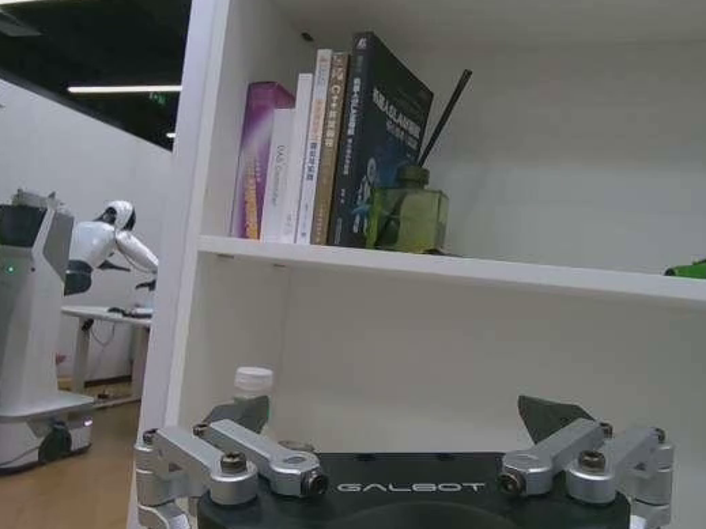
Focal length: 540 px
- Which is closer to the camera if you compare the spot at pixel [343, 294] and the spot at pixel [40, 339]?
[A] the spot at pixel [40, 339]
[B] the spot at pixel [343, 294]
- B
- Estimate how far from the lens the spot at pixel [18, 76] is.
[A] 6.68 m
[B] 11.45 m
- A
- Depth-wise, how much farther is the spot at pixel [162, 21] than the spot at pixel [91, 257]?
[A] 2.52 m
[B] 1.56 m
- A
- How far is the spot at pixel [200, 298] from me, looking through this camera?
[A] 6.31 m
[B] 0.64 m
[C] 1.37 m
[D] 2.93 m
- B
